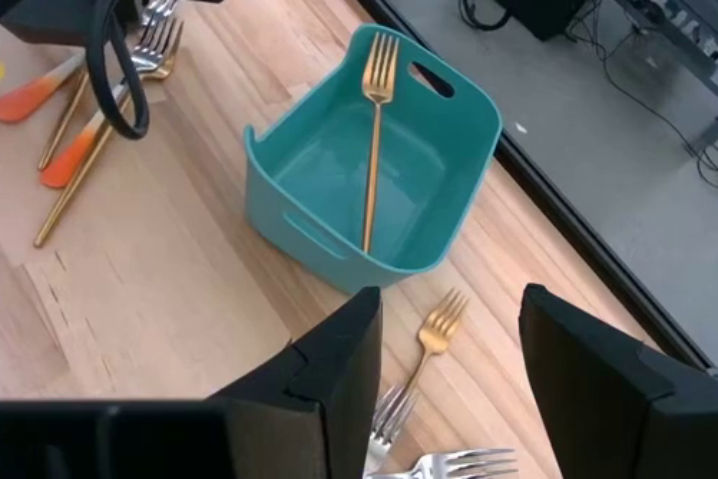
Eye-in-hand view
To point straight at the orange handle at pixel 9,108, the robot's hand shifts in its camera picture up.
The gap between the jaw tips and the teal bin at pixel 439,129 is about 0.341 m.
I need to move sideways to line up with the orange handle at pixel 9,108, and the move is 0.283 m to the left.
Straight-line range from the fingertips to the thin gold utensil at pixel 442,321: 0.253 m.
The along-axis distance from the fingertips to the orange handle at pixel 9,108 works out to 0.222 m.
